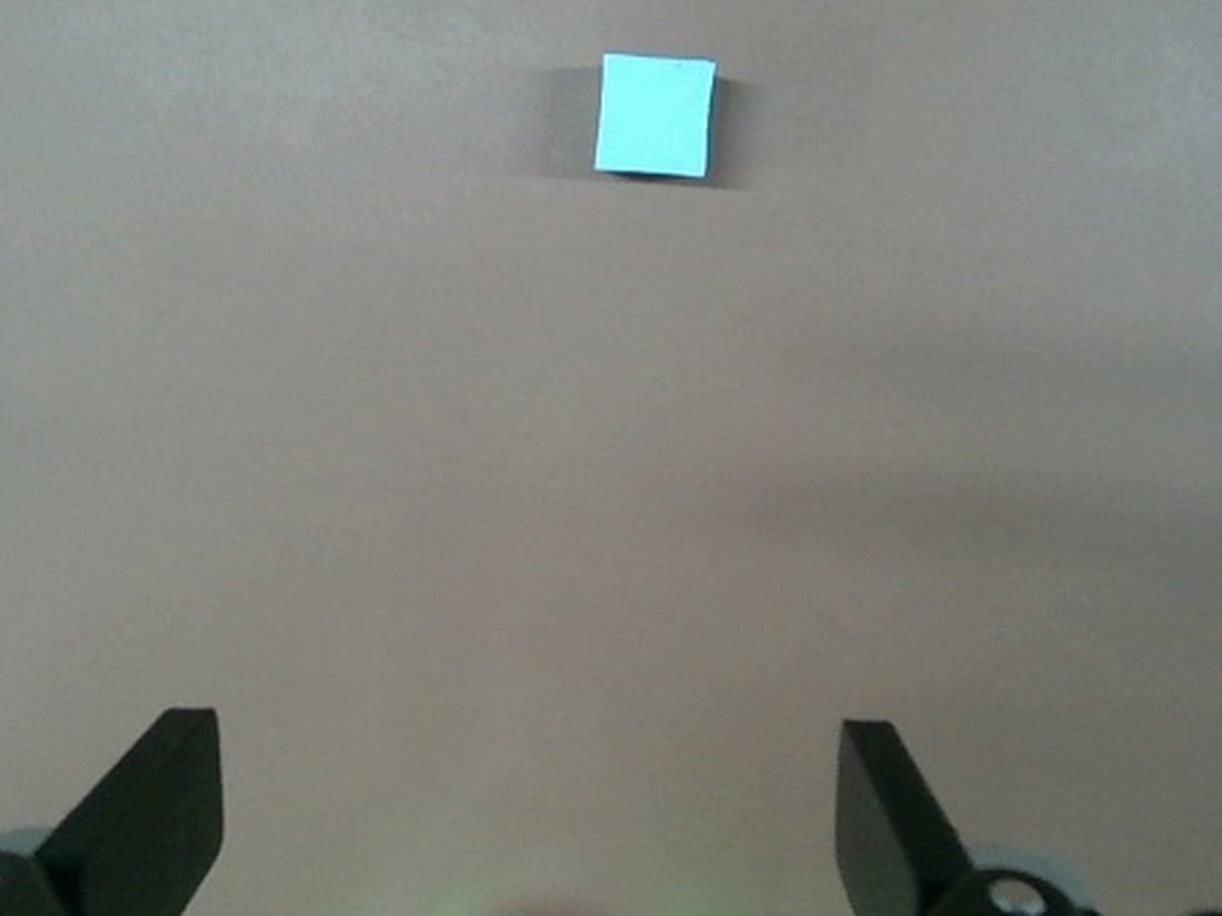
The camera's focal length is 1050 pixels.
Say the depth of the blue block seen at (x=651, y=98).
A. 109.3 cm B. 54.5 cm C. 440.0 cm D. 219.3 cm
B.

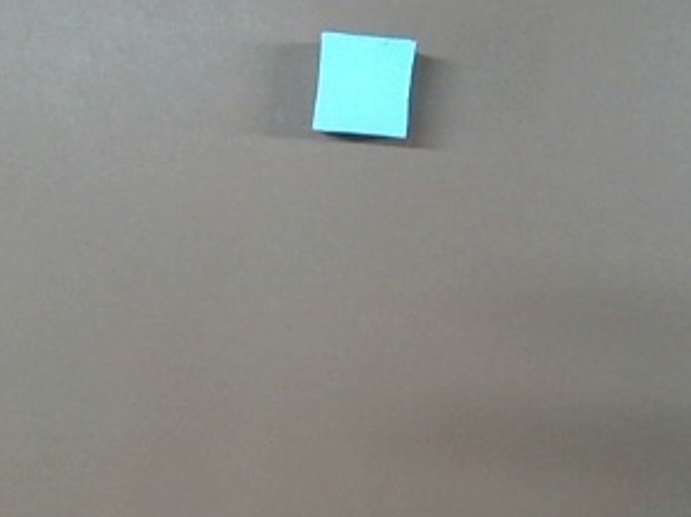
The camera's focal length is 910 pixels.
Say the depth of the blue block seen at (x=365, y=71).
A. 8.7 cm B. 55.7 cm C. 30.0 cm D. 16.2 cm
B.

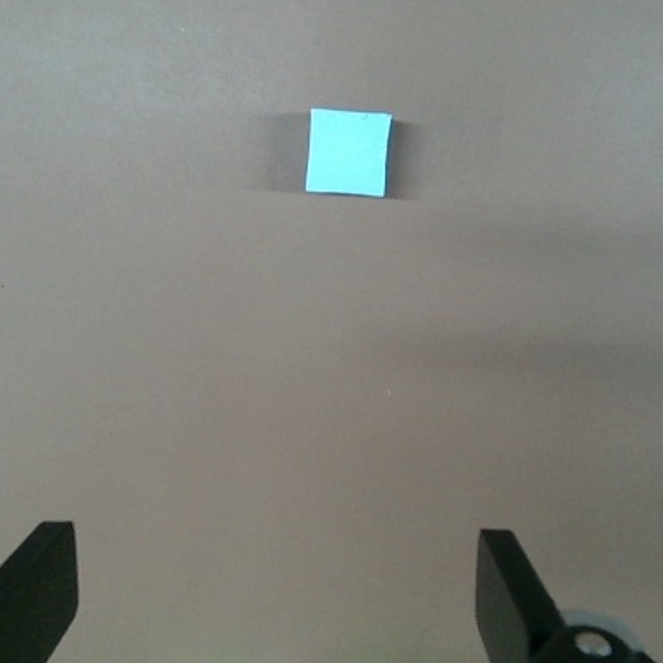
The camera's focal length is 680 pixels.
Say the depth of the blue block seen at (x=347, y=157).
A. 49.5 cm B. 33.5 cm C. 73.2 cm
A.

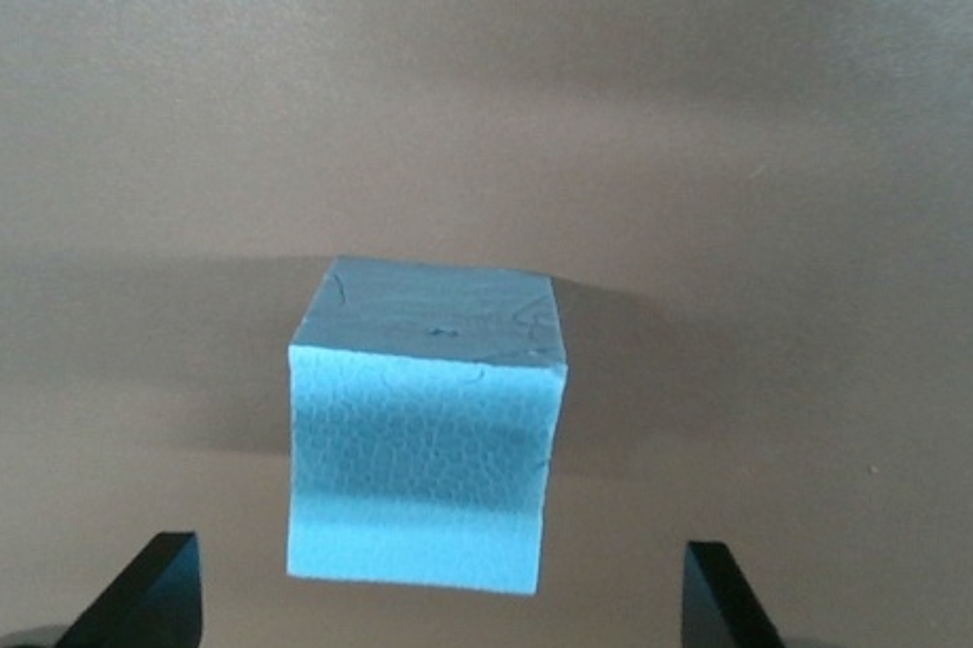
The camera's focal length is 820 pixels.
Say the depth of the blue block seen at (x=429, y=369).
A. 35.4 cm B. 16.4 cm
B.

